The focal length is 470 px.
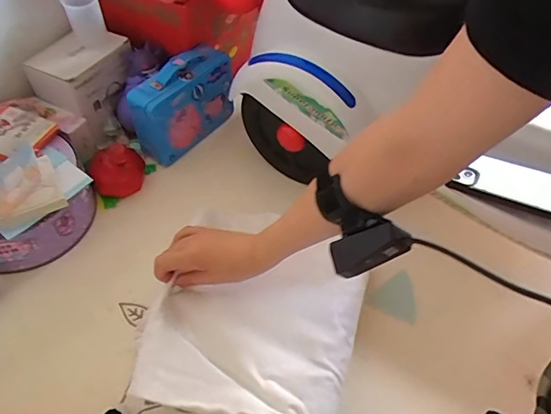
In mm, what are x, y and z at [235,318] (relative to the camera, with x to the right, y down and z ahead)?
(-47, 129, 541)

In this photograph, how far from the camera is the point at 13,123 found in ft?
2.296

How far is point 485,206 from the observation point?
0.583 metres

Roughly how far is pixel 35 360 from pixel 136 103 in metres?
0.377

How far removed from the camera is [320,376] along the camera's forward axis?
51.6 cm

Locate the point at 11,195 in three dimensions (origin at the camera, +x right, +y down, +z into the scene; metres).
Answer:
(-0.337, -0.014, 0.594)

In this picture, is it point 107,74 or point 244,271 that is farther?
point 107,74

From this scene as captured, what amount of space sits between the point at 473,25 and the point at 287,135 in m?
0.424

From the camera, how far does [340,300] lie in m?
0.570

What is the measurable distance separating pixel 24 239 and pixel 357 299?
1.456 feet

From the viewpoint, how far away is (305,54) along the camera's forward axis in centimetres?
62.6

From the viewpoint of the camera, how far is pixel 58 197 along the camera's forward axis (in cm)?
61.4

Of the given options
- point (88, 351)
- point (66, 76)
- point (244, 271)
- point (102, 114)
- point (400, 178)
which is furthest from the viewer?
point (102, 114)

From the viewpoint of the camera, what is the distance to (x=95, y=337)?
0.600 meters

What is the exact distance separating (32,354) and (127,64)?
1.510 feet

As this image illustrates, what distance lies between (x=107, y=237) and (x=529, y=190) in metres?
0.586

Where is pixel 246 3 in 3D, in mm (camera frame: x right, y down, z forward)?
(-43, -303, 694)

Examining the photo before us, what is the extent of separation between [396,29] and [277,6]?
16.0cm

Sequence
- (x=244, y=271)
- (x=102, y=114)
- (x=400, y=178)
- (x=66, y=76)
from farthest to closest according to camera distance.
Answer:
1. (x=102, y=114)
2. (x=66, y=76)
3. (x=244, y=271)
4. (x=400, y=178)

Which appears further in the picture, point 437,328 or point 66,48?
point 66,48

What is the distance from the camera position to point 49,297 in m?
0.623

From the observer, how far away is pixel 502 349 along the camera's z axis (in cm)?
59.6

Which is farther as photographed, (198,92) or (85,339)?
(198,92)
